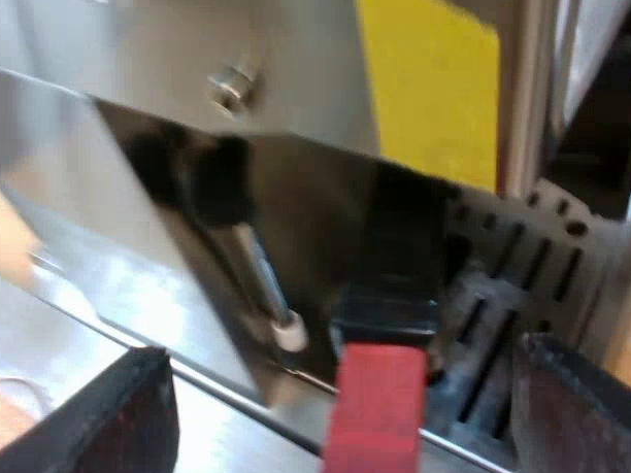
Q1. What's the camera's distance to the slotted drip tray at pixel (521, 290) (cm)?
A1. Estimated at 30.9 cm.

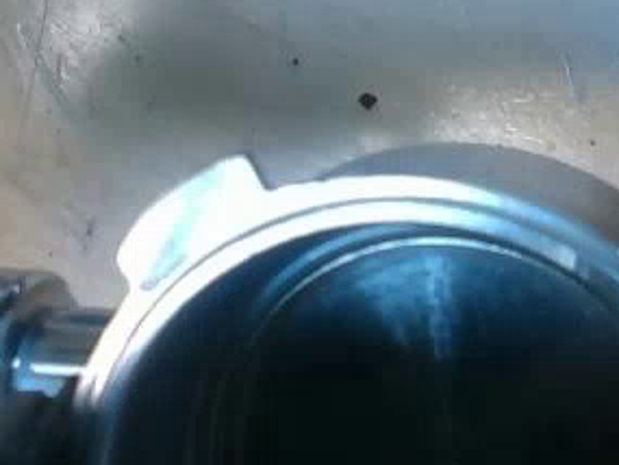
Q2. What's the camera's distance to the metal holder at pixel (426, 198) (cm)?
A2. Estimated at 10.3 cm.

